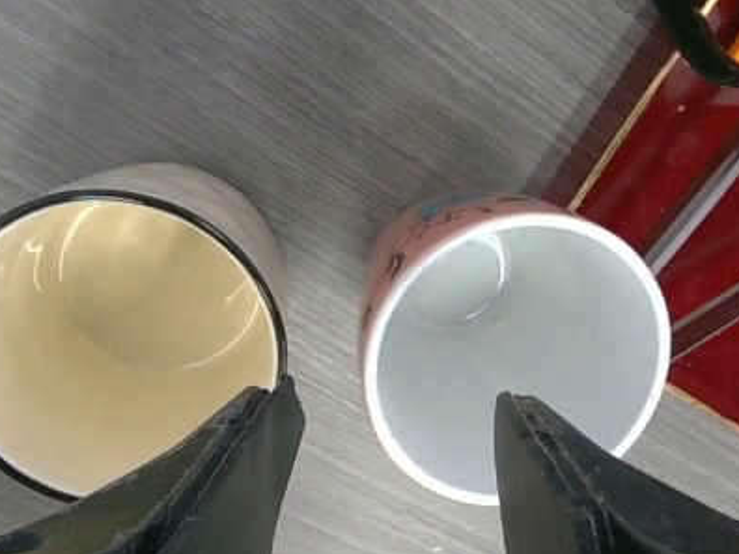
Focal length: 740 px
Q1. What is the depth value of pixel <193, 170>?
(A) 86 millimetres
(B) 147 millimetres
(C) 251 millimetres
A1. C

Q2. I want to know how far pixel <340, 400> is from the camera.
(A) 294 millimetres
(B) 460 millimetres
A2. A

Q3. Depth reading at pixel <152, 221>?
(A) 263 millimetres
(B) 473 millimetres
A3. A

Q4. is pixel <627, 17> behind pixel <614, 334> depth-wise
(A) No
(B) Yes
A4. B

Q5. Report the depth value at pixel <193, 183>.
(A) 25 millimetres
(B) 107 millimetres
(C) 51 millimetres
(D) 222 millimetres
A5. D

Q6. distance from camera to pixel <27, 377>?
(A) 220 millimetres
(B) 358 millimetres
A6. A

